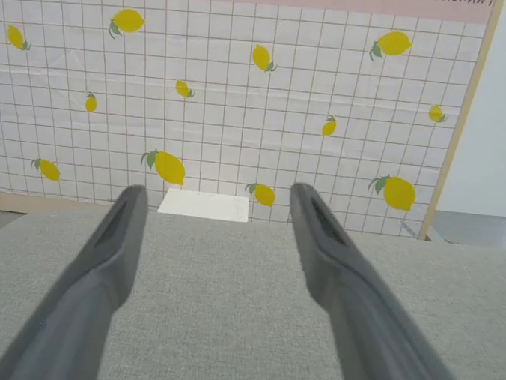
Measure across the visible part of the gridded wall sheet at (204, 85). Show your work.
Real span ≈ 46.5 cm
Edge pixels: (195, 189), (212, 1)
Apparent span = √((212 - 195)² + (189 - 1)²) = 189 px
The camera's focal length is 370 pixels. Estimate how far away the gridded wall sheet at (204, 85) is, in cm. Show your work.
Depth = focal length × real span / apparent span = 370 × 46.5 / 189 = 91.0 cm
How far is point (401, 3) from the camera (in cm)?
76.3
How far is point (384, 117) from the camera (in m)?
0.86
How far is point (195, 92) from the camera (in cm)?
89.1
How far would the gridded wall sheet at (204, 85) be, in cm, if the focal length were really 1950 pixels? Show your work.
Depth = focal length × real span / apparent span = 1950 × 46.5 / 189 = 479.8 cm
